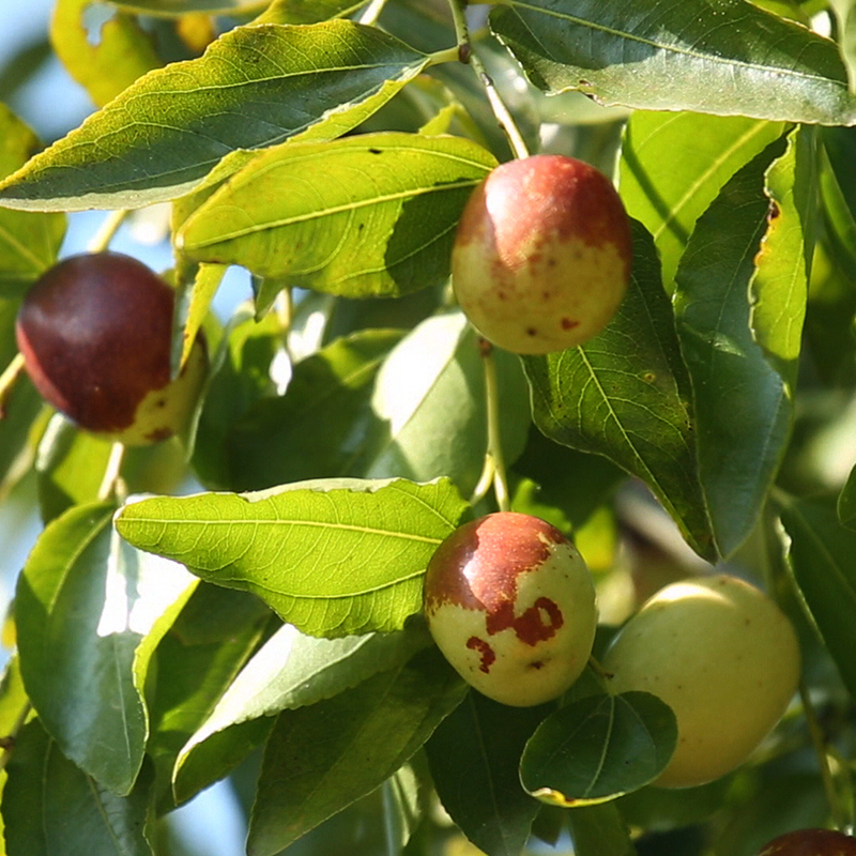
**Question:** Say whether the stem attached to fruit at 494,429 is located less than 50 centimetres from the camera that shot this.
**Answer:** Yes

**Question:** Need depth of the ripening fruit at 708,671 from the camera.
**Answer:** 32.1 centimetres

**Question:** Tell me: the spot at 353,157 or the spot at 826,300, which is nearer the camera?
**Answer:** The spot at 353,157

**Question:** Report the depth value at the green leaf at 732,356.
**Answer:** 29.2 centimetres

**Question:** Which is at a greater distance from the camera, the spot at 79,336 or the spot at 737,6?
**Answer:** The spot at 79,336

**Question:** what is distance between the green leaf at 732,356 and the stem attached to fruit at 494,429
**Answer:** 5.2 centimetres

